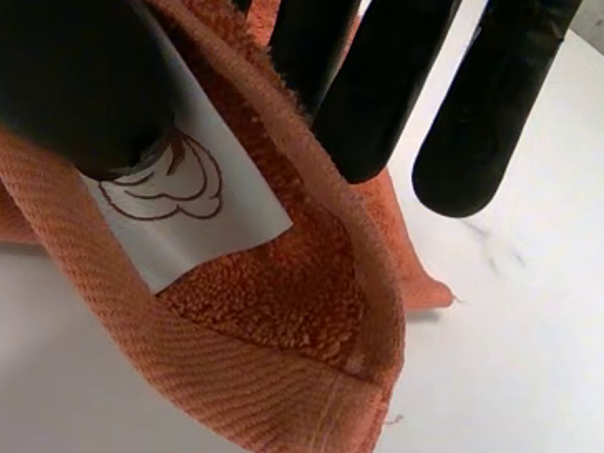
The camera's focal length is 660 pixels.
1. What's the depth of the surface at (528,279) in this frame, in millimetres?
roughly 282 mm
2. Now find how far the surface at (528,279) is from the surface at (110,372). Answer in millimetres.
roughly 187 mm
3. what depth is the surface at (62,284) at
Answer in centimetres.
roughly 16.9 cm
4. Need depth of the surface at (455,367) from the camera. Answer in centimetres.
roughly 22.6 cm
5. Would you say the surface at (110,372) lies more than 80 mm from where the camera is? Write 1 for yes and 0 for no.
1
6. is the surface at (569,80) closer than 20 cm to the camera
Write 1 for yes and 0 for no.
0
